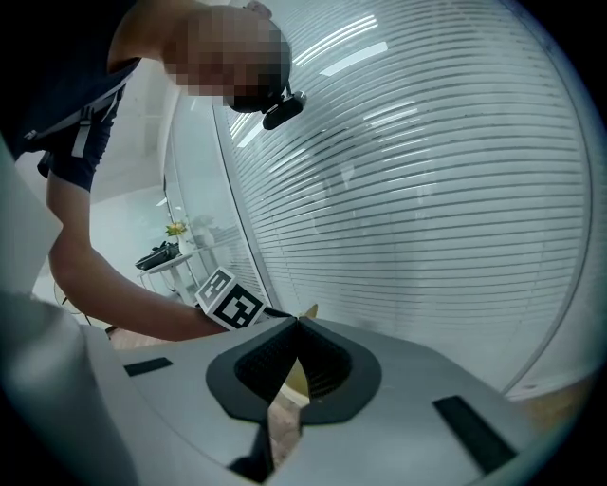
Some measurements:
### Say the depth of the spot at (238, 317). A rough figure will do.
approx. 8in

